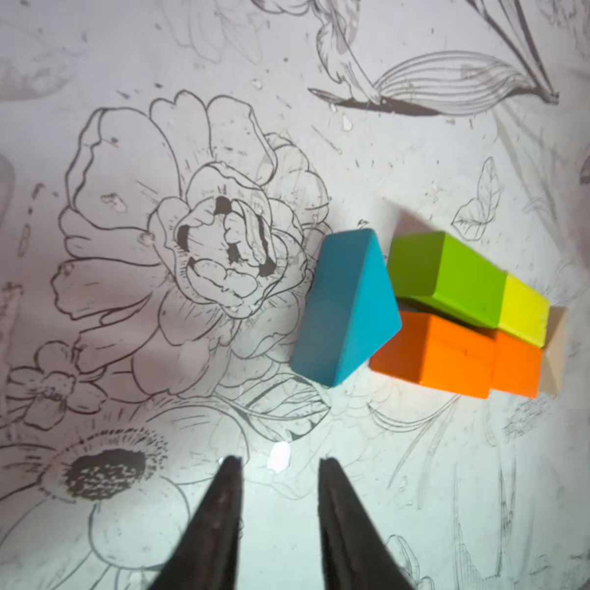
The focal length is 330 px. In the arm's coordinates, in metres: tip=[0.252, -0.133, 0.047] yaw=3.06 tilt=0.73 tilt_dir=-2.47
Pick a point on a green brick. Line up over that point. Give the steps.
Green brick: pixel (441, 275)
Where the gripper would land: (228, 429)
Error right in the image ≈ 0.090 m
Error up in the image ≈ 0.056 m
Image right, in the arm's axes = (cos(yaw), sin(yaw)) = (cos(3.06), sin(3.06)) = (-0.997, 0.082)
Image up, in the arm's axes = (-sin(yaw), cos(yaw)) = (-0.082, -0.997)
Move = error right × image right + error up × image up = 0.090 × (-0.997, 0.082) + 0.056 × (-0.082, -0.997) = (-0.094, -0.048) m
Target = tip + move = (0.252, -0.133) + (-0.094, -0.048) = (0.158, -0.181) m
Length of the move = √((-0.094)² + (-0.048)²) = 0.106 m
Lined up before the move (within 0.02 m)? 0.106 ≥ 0.02, so no
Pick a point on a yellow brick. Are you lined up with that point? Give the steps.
Yellow brick: pixel (526, 308)
Where the gripper would land: (228, 429)
Error right in the image ≈ 0.175 m
Error up in the image ≈ 0.039 m
Image right, in the arm's axes = (cos(yaw), sin(yaw)) = (cos(3.06), sin(3.06)) = (-0.997, 0.082)
Image up, in the arm's axes = (-sin(yaw), cos(yaw)) = (-0.082, -0.997)
Move = error right × image right + error up × image up = 0.175 × (-0.997, 0.082) + 0.039 × (-0.082, -0.997) = (-0.178, -0.025) m
Target = tip + move = (0.252, -0.133) + (-0.178, -0.025) = (0.074, -0.158) m
Length of the move = √((-0.178)² + (-0.025)²) = 0.180 m
Lined up (within 0.02 m)? 0.180 ≥ 0.02, so no
